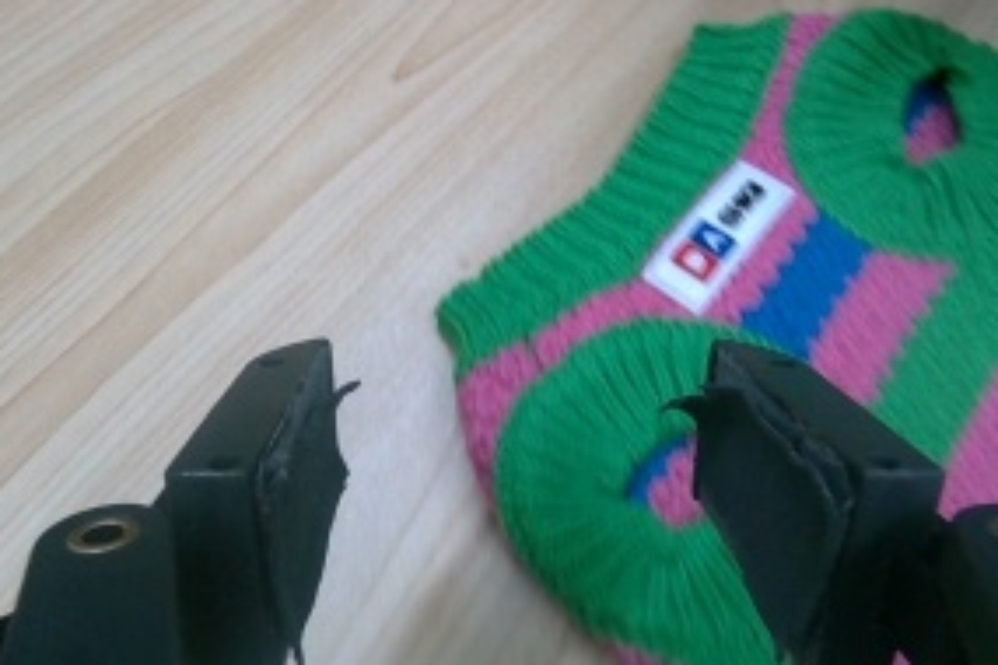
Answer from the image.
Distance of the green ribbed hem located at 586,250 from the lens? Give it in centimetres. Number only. 16.1
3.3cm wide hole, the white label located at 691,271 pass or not Yep
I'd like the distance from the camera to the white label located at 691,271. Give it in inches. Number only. 6.2
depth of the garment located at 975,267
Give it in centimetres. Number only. 15.3
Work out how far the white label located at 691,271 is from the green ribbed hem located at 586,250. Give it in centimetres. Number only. 2.2
